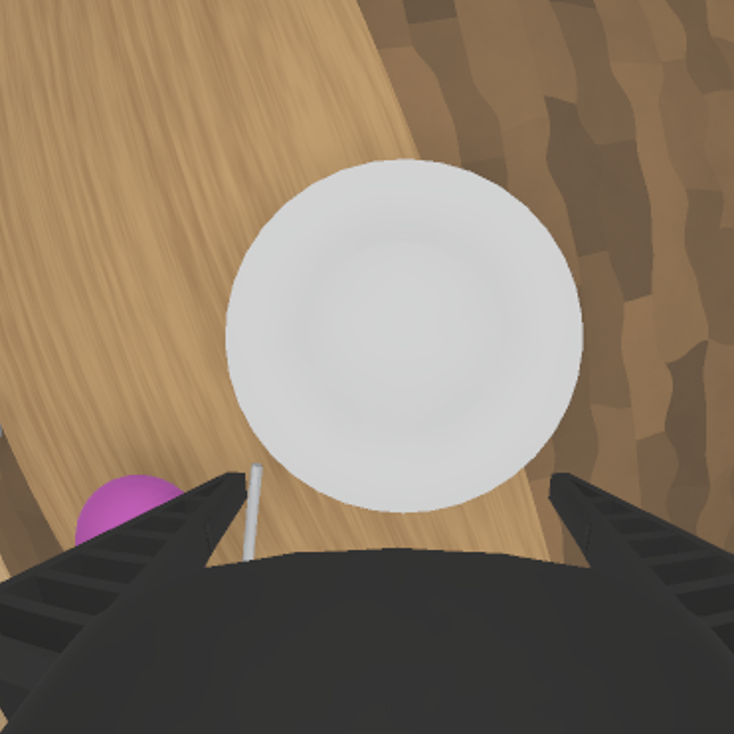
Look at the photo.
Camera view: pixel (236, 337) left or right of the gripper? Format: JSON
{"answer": "left"}
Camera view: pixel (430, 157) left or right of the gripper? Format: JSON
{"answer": "right"}
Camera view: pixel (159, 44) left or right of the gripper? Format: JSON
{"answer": "left"}
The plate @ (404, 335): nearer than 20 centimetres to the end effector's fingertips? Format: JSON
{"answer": true}
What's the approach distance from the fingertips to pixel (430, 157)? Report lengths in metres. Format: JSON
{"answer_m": 0.115}
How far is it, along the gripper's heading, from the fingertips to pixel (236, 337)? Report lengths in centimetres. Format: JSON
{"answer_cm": 9.8}
